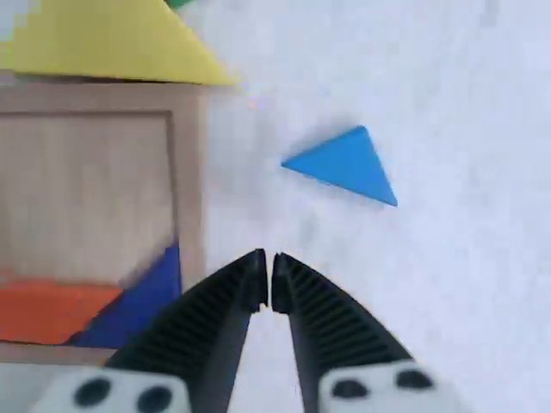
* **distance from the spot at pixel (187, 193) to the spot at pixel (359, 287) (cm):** 8
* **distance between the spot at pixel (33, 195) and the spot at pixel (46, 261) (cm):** 3
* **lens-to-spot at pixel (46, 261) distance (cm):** 17
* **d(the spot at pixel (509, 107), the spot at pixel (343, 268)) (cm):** 9
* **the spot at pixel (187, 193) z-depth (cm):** 16
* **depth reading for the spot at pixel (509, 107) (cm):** 15
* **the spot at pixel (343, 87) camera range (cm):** 15
